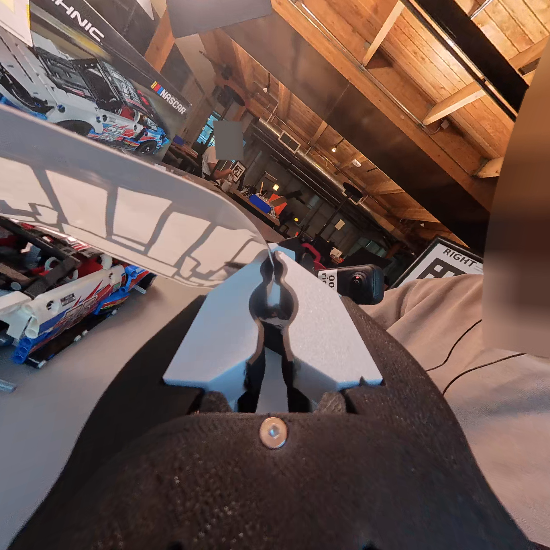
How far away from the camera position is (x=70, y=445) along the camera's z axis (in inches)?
5.58

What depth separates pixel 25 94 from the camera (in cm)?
38.3

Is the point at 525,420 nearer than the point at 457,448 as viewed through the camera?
No

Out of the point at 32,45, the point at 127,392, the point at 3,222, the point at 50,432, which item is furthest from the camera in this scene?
the point at 32,45

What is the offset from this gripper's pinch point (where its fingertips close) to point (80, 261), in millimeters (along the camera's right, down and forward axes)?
(-148, 5, 23)

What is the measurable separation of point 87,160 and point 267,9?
0.602 metres

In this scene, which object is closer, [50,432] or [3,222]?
[50,432]

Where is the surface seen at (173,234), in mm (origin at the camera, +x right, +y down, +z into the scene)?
(-49, -19, 112)

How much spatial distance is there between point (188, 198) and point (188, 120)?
6055 mm

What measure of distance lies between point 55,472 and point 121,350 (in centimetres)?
9.6

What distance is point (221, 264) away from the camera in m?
0.135

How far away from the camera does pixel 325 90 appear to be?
142.74 inches

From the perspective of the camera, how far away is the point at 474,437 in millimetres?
206

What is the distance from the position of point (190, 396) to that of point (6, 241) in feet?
0.814

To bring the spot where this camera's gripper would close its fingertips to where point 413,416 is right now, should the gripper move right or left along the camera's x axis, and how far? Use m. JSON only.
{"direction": "right", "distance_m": 0.034}

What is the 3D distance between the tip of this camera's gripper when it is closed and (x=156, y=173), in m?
0.086

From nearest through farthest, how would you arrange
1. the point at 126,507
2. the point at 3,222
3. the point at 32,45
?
the point at 126,507, the point at 3,222, the point at 32,45

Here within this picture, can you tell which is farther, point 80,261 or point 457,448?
point 80,261

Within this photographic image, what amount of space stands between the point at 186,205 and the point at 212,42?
6921 mm

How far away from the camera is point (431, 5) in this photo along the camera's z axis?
1.950m

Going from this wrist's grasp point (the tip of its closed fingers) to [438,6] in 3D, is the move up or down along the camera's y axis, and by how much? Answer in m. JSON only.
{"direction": "up", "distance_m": 2.251}

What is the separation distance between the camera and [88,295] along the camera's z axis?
0.191 meters

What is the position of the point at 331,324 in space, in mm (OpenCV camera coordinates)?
(20, 18, 83)

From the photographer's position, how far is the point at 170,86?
0.531 meters

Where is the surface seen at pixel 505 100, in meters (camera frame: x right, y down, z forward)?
(2.232, -1.690, 2.237)

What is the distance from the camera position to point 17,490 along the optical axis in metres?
0.116

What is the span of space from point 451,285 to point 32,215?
17.21 inches
